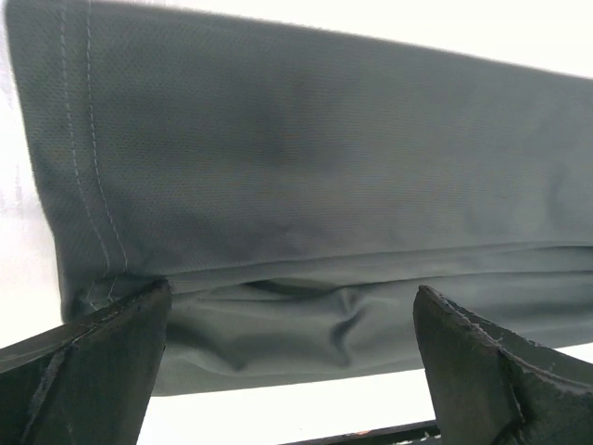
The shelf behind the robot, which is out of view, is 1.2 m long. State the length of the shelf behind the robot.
The shelf behind the robot is 1.2 m long.
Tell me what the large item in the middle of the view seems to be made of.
It seems to be made of soft fabric.
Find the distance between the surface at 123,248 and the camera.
The depth is 16.2 cm.
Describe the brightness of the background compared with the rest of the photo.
The background is very bright, looking almost pure white, while the rest of the photo is much darker.
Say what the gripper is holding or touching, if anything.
The gripper's fingers are at the near edge of a dark grey cloth, but it isn't clear whether they're touching it.
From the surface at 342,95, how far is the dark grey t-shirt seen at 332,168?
Roughly 3.1 cm.
